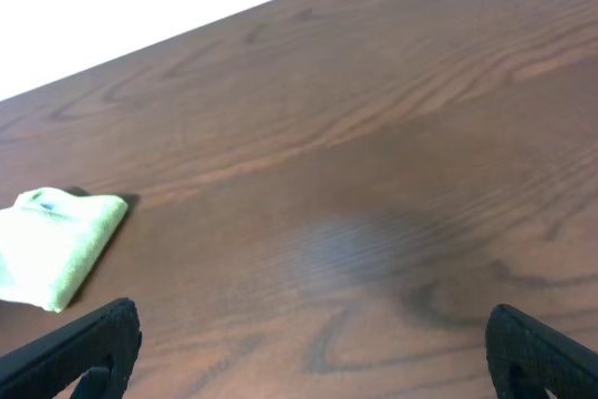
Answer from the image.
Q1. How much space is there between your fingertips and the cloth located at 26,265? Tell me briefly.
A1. 39.0 cm, roughly.

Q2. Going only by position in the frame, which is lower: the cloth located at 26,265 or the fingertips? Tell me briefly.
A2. In the frame, the fingertips appear lower than the cloth located at 26,265.

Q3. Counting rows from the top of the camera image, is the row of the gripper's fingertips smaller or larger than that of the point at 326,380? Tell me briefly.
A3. The row number is smaller for the gripper's fingertips.

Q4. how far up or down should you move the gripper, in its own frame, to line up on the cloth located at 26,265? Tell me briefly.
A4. It's 14.0 cm down.

